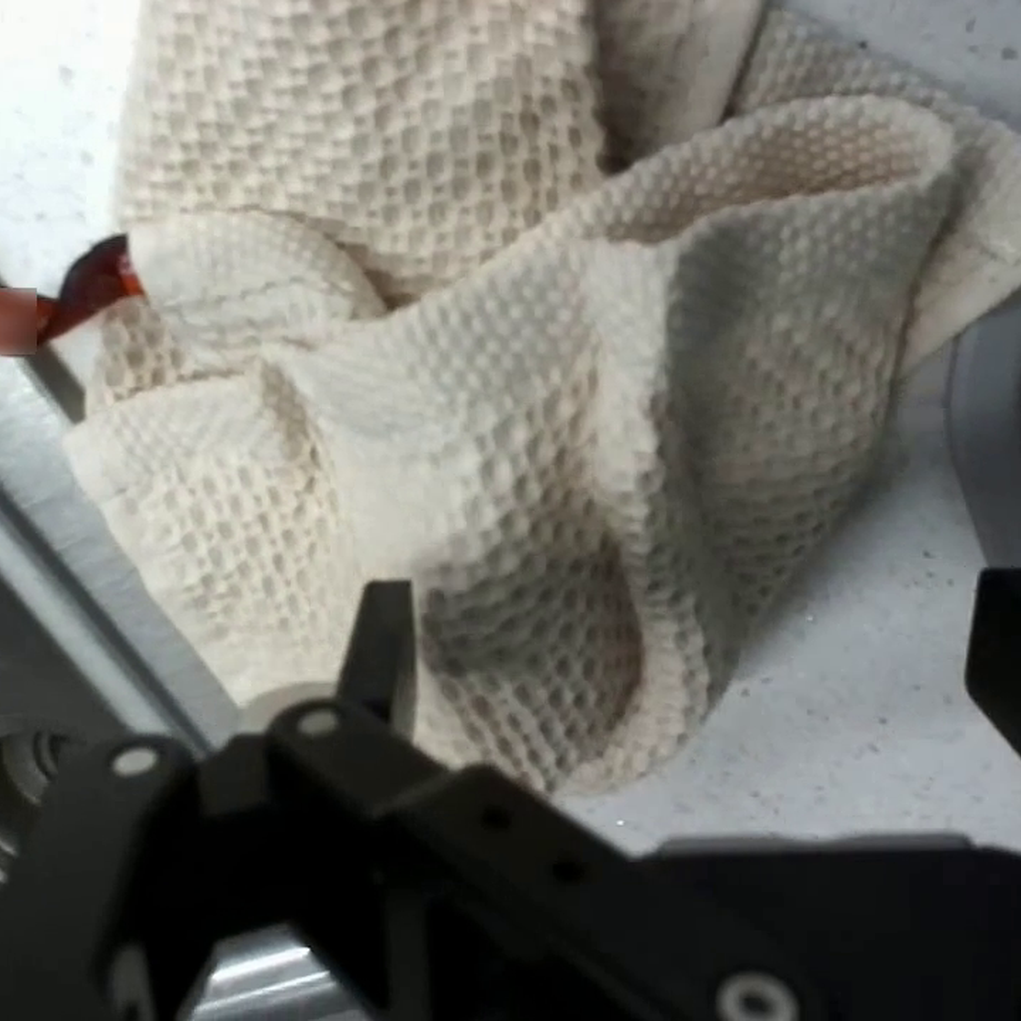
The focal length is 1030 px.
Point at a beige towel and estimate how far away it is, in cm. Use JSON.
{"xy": [498, 366], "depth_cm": 14.8}
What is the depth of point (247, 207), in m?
0.164
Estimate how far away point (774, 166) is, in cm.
15.8
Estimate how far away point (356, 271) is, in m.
0.164
